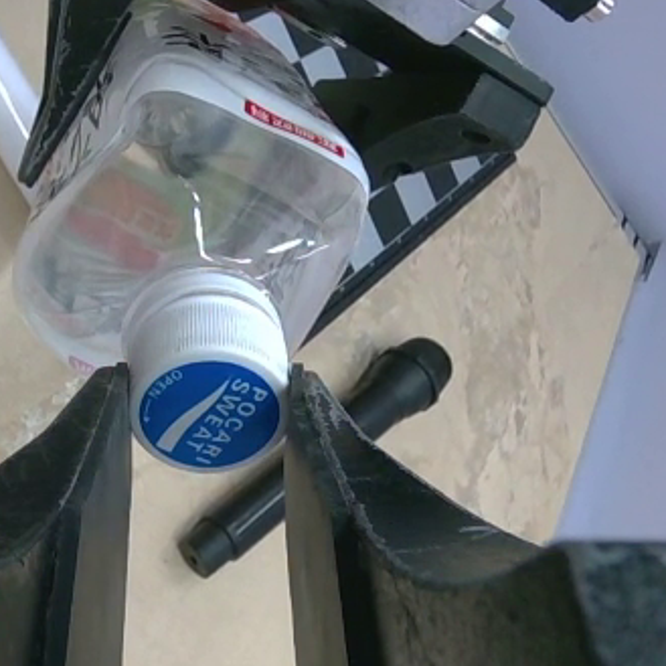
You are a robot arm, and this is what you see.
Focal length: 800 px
Would a 4 cm gap between the fingers be too small for the white bottle cap at (x=207, y=357)? (Y/N) N
Up or down in the image: which way must the labelled bottle move to reach the white bottle cap at (x=207, y=357)? down
To be centred horizontally in the shot, must the white bottle cap at (x=207, y=357) move to the right or to the left? right
